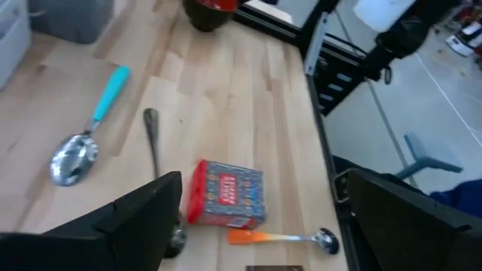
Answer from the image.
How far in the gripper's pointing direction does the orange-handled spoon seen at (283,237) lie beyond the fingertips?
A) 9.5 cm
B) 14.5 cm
B)

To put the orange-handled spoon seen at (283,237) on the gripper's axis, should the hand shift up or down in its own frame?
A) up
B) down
B)

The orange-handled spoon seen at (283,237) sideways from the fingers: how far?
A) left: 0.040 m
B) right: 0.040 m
B)

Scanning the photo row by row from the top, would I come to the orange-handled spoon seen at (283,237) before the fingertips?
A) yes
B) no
B)

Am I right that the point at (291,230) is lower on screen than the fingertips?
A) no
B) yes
B)

